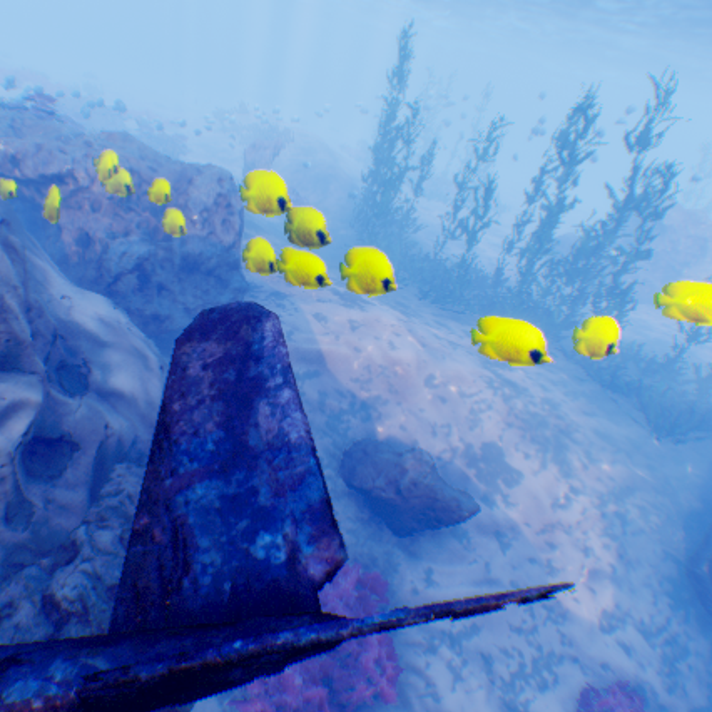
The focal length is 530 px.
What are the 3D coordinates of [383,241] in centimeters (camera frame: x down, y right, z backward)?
(-463, 98, -2132)

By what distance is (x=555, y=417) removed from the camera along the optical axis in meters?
14.4

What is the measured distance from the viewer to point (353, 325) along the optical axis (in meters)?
13.5

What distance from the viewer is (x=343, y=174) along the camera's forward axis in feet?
87.5

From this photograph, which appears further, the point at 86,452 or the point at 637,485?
the point at 637,485

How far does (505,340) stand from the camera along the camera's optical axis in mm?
5088

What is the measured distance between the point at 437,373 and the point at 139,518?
1035 cm

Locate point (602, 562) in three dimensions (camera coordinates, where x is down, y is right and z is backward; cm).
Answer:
(409, 485, -1195)

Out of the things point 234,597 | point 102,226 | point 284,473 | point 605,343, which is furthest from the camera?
point 102,226

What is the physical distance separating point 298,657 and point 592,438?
12641 mm

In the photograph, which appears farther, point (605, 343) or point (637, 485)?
point (637, 485)

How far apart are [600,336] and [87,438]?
20.8 ft

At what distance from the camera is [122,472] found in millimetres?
6434

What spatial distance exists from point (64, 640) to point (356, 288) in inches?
147

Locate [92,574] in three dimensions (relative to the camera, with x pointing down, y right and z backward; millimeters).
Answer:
(2034, -2487, -4904)

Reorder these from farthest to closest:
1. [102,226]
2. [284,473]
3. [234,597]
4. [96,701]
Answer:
1. [102,226]
2. [284,473]
3. [234,597]
4. [96,701]

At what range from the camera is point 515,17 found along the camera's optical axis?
131ft

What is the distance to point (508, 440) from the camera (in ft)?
43.2

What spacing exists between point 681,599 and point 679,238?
19.0m

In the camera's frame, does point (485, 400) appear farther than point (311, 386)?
Yes

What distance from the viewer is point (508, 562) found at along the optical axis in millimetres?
11255

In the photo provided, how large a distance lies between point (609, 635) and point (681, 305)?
25.9ft

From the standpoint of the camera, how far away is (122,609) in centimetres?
356
